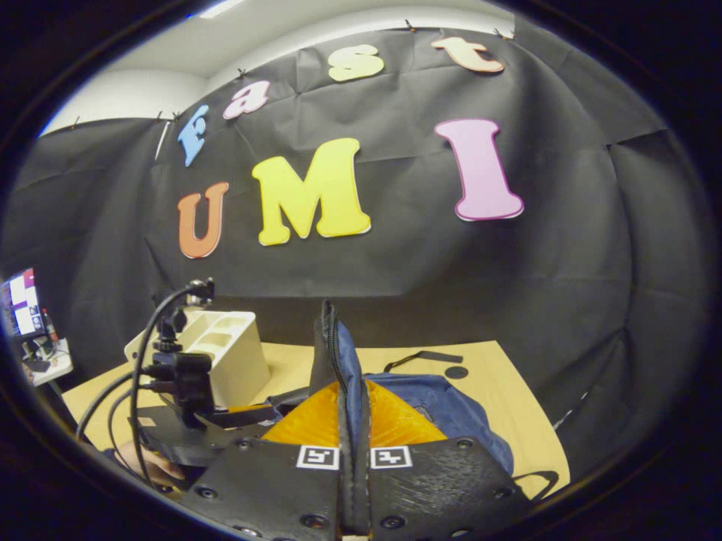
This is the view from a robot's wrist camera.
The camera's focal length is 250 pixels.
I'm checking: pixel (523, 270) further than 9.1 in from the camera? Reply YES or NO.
YES
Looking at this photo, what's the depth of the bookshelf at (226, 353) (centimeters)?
approx. 37.5 cm
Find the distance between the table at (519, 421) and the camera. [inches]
approx. 11.1 in
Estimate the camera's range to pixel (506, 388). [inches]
approx. 15.2 in
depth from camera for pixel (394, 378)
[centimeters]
approx. 39.5 cm
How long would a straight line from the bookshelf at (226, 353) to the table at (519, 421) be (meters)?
approx. 0.550 m
